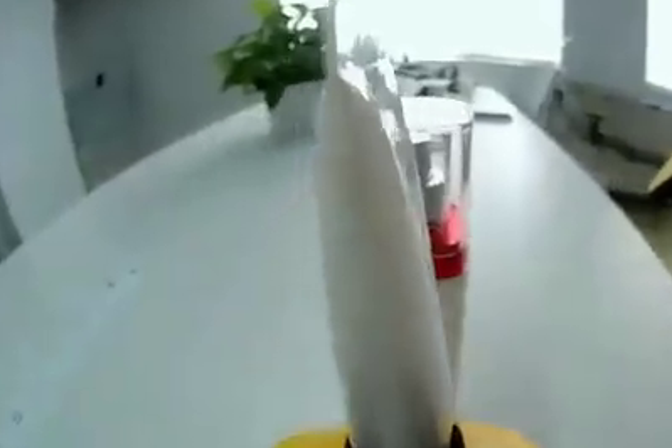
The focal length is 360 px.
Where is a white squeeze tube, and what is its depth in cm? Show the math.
Pixel: (376, 253)
Edges: (323, 259), (426, 242)
Size in the image = sqrt((426 - 323)^2 + (259 - 242)^2) = 104 px
Real size: about 2.0 cm
Distance = focal length * real size / size in the image = 360 * 2.0 / 104 = 6.9 cm
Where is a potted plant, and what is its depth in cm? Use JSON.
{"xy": [275, 61], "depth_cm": 66.2}
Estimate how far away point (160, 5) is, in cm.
151.5
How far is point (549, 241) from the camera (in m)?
0.345
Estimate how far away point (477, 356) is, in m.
0.234
